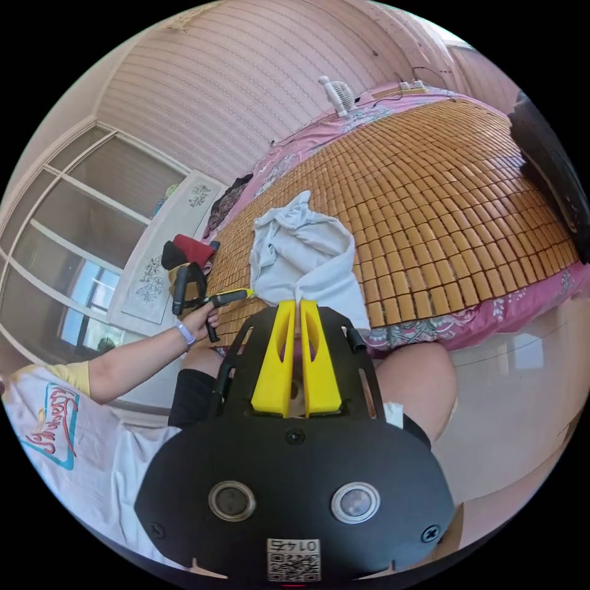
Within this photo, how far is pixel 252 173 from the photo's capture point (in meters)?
1.288

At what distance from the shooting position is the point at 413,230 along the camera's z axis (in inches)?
9.29

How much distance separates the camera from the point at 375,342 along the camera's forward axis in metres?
0.251

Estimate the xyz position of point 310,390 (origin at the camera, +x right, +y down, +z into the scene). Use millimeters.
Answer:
(6, 36, 62)

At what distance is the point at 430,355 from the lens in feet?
0.652

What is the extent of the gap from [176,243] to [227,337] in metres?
0.738

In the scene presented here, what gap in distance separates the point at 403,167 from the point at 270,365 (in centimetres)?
48.0

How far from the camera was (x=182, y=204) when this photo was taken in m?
1.321

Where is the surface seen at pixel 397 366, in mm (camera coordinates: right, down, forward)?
(147, 95, 209)

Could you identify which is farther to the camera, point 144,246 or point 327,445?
point 144,246

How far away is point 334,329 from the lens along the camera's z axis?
3.56 inches

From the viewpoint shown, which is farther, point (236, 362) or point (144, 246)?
point (144, 246)

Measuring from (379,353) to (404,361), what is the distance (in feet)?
0.178

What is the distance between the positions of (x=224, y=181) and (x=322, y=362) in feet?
7.698

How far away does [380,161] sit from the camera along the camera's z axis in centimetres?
33.9

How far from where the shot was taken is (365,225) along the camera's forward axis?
0.306 m

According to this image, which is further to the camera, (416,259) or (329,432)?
(416,259)

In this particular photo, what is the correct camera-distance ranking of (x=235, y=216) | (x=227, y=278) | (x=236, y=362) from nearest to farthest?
(x=236, y=362), (x=227, y=278), (x=235, y=216)

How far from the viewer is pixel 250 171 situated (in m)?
1.402

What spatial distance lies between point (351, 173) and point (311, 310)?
1.635 feet

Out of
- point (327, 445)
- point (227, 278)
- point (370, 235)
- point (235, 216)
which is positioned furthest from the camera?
point (235, 216)

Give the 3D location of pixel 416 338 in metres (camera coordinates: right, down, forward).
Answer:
(0.182, 0.059, 0.216)

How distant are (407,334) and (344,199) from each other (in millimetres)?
336
